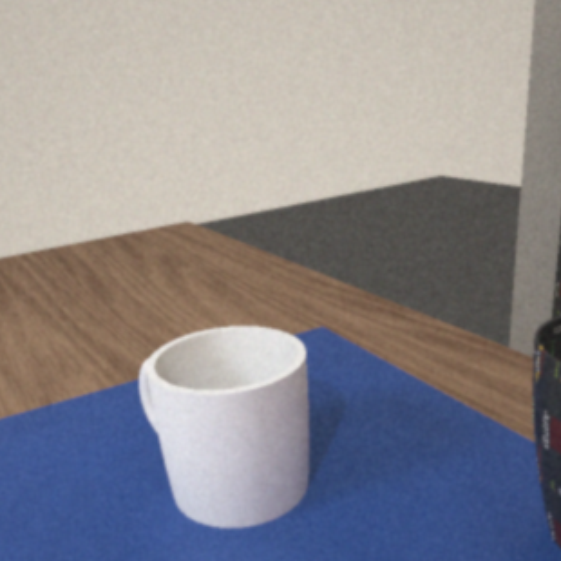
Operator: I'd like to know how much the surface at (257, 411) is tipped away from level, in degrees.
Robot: roughly 90°
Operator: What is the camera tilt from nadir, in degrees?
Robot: roughly 72°
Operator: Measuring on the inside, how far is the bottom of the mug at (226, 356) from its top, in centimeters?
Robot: roughly 8.6 cm
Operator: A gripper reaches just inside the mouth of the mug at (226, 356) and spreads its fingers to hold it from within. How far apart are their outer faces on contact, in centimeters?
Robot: roughly 8.9 cm
